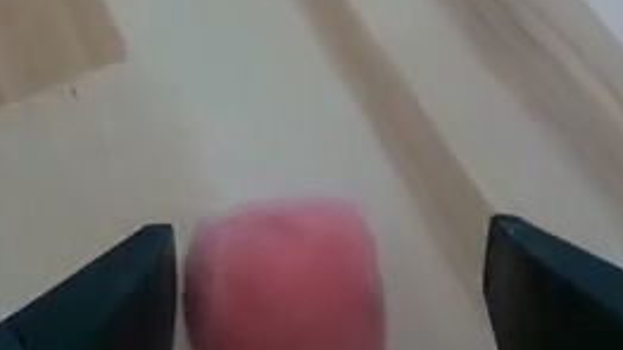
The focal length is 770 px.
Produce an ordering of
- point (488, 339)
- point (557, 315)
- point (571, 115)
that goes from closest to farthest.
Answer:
point (557, 315), point (488, 339), point (571, 115)

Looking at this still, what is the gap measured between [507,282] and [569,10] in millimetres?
82

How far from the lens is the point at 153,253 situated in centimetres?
9.4

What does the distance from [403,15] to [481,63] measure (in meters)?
0.018

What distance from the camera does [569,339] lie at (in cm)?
8.6

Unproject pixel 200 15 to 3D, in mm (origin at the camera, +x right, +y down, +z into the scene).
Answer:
(-22, -32, 150)

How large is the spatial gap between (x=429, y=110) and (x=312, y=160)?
25 mm

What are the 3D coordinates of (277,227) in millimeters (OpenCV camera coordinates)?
(-5, 7, 104)

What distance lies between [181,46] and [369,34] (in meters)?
0.037

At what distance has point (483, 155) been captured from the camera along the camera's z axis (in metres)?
0.144

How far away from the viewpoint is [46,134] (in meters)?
0.136

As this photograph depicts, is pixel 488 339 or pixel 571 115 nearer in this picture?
pixel 488 339

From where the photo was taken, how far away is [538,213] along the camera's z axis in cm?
14.1

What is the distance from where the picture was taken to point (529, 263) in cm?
9.3

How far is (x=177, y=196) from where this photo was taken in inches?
5.27

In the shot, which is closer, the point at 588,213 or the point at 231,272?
the point at 231,272

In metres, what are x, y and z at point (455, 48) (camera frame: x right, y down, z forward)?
(0.028, -0.025, 0.154)

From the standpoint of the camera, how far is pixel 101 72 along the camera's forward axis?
142mm

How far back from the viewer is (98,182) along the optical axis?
133 millimetres

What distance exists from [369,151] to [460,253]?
24 mm

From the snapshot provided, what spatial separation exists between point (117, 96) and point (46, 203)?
0.079 ft

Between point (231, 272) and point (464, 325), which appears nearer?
point (231, 272)

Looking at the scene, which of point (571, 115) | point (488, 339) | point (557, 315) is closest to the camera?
point (557, 315)
